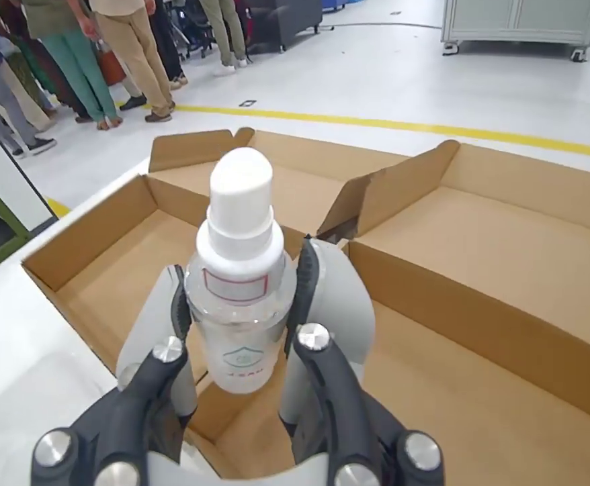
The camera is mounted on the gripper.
From where the picture was taken, the spot at pixel column 408, row 7 is about 12.4 ft away.
The range from the camera to the spot at pixel column 398, row 108 is 6.7 ft.
From the lens, the spot at pixel column 130, row 15 is about 7.0 ft away.
The distance between the lens and the spot at pixel column 346, row 121 is 6.7 ft.
From the viewpoint of this photo, the spot at pixel column 488, row 135 is 5.5 ft away.
Of the pair the spot at pixel column 189, row 169 and the spot at pixel column 576, row 311, the one farther out is the spot at pixel column 189, row 169.
From the spot at pixel column 130, row 15 to the spot at pixel column 398, row 108 it is 6.2 ft.
